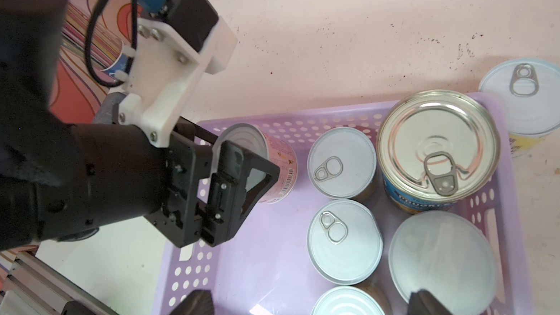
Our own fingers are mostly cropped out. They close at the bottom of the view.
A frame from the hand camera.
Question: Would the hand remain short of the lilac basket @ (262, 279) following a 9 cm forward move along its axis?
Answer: Yes

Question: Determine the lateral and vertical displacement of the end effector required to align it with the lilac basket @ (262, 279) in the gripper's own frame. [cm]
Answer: 7.0 cm left, then 17.9 cm down

